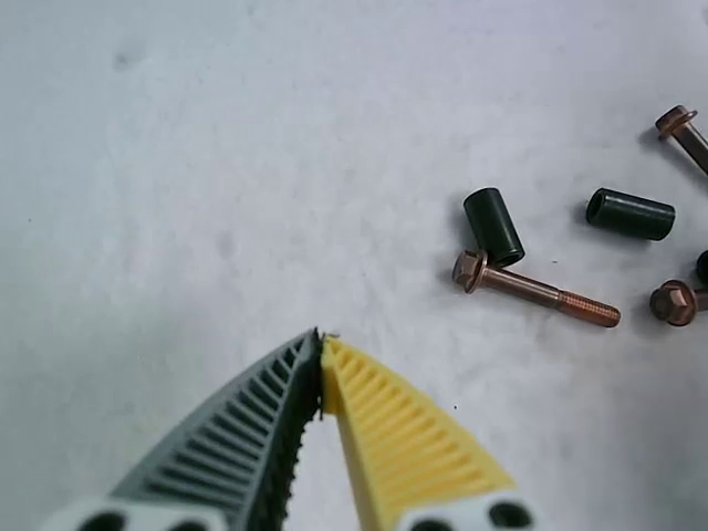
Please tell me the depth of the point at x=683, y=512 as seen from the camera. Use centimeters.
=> I'd estimate 19.1cm.
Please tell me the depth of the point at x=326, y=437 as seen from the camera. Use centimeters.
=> I'd estimate 19.2cm.
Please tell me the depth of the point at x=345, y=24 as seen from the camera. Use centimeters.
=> I'd estimate 28.6cm.
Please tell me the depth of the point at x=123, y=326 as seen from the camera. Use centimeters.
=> I'd estimate 20.4cm.
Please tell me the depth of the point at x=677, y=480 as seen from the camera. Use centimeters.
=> I'd estimate 19.5cm.
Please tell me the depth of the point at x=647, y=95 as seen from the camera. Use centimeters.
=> I'd estimate 27.7cm.
